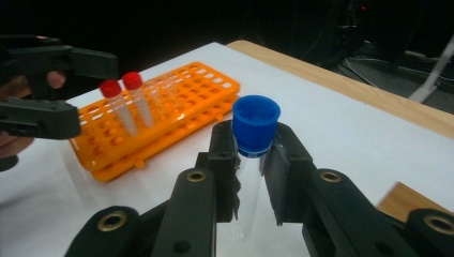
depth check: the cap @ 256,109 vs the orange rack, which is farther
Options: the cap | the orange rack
the orange rack

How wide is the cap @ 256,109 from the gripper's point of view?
1.2 cm

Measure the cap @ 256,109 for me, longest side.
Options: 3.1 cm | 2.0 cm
2.0 cm

